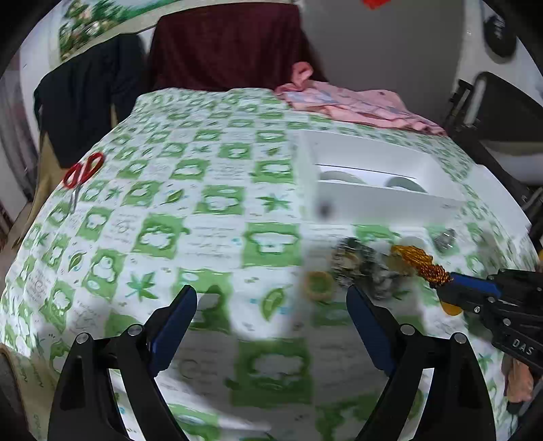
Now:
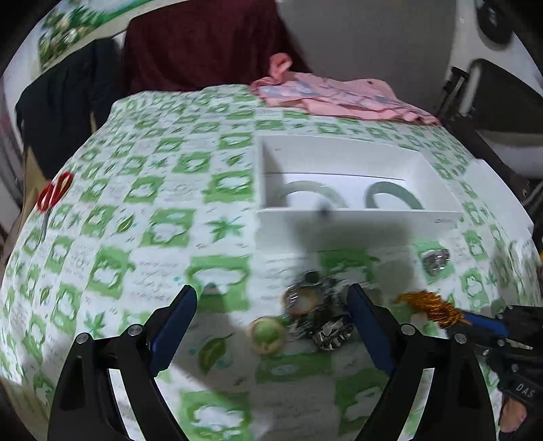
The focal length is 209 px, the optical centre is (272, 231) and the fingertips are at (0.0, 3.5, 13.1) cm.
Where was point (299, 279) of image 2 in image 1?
[342, 243]
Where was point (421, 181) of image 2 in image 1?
[429, 177]
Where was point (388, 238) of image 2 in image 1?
[405, 219]
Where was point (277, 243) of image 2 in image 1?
[321, 216]
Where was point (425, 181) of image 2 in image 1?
[432, 177]
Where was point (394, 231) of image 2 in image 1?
[411, 213]
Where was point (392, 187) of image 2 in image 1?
[406, 182]
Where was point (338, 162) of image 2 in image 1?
[363, 158]
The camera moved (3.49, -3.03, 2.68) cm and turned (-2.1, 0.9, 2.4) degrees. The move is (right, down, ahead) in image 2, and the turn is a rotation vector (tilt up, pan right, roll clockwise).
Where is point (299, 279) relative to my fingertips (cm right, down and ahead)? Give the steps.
In image 1: (342, 243)
Lens distortion: small
Corrected for the turn = (342, 243) rotated by (2.1, -0.9, -2.4) degrees = (339, 232)
Shift in y = 232 − 279 = -47 px
Pixels from centre = 232 − 231 = 1 px
Depth = (focal length × move down − pixels from centre × move ahead) ÷ shift = (209 × (-3.03) − 1 × 2.68) ÷ (-47) = (-633.27 − 2.68) ÷ (-47) = -635.95 ÷ (-47) = 13.5 cm
Right of the camera = (x − centre x) × depth ÷ focal length = (299 − 272) × 13.5 ÷ 209 = 1.7 cm
Down from the camera = (y − centre y) × depth ÷ focal length = (279 − 231) × 13.5 ÷ 209 = 3.1 cm
From the fingertips = (right, down, depth) − fingertips = (1.7, 3.1, 13.5) − (0.0, 3.5, 13.1) = (1.7, -0.4, 0.4) cm
Between the fingers? maybe
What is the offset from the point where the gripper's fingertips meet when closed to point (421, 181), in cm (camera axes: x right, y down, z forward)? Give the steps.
In image 1: (429, 177)
Lens distortion: too large to triangulate
Depth ≈ 18.7 cm
Right of the camera ≈ 16.7 cm
Down from the camera ≈ -5.6 cm
From the fingertips = (right, down, depth) − fingertips = (16.7, -5.6, 18.7) − (0.0, 3.5, 13.1) = (16.7, -9.1, 5.6) cm
Between the fingers? no
